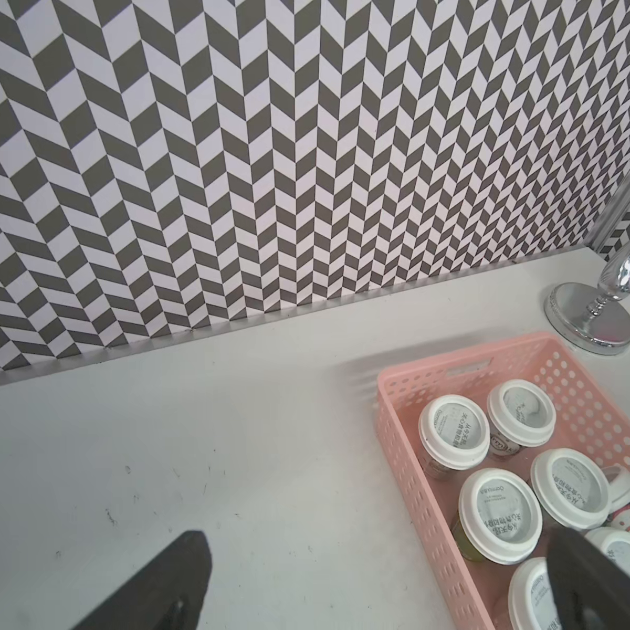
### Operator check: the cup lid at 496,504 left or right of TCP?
right

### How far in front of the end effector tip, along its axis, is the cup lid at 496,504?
0.157 metres

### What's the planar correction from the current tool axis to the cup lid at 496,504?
right by 0.122 metres, then down by 0.180 metres

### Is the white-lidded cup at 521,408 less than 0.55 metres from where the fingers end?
yes

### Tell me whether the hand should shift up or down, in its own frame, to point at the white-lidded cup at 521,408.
down

